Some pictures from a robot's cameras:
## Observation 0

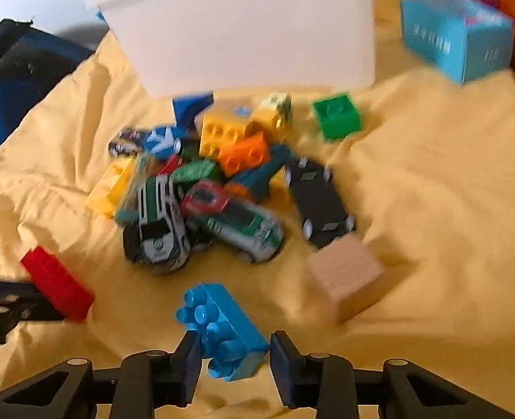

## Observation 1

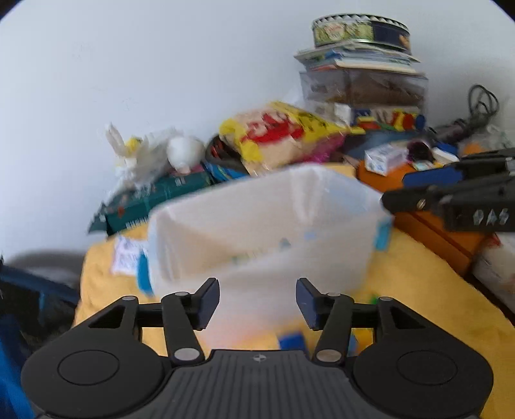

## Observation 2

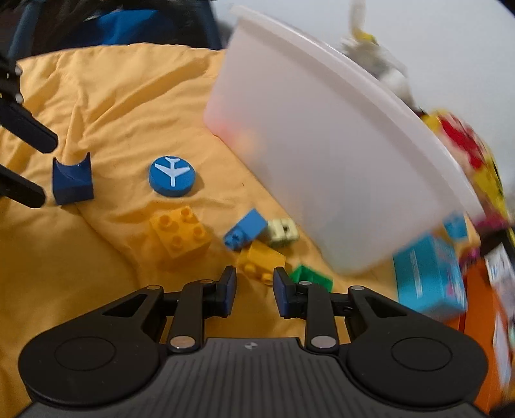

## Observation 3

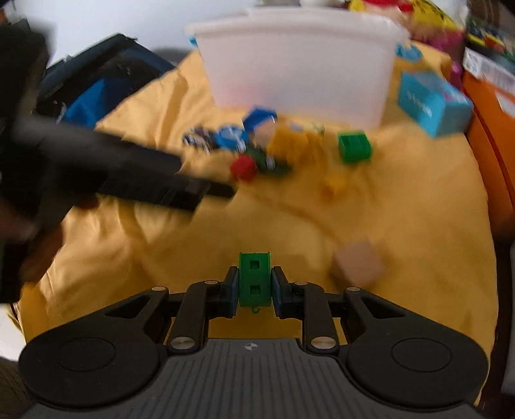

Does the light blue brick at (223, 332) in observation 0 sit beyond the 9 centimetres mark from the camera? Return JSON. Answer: {"estimate": true}
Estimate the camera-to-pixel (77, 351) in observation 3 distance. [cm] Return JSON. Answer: {"estimate_cm": 4.2}
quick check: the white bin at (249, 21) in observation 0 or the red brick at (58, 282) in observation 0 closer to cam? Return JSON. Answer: {"estimate": "red brick"}
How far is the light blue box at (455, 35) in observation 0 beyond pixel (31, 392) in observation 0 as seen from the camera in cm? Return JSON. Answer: {"estimate_cm": 20.6}
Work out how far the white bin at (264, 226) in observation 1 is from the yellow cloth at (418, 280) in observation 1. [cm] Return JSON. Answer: {"estimate_cm": 26.9}
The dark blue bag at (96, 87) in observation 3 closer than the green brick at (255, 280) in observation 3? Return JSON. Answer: {"estimate": false}
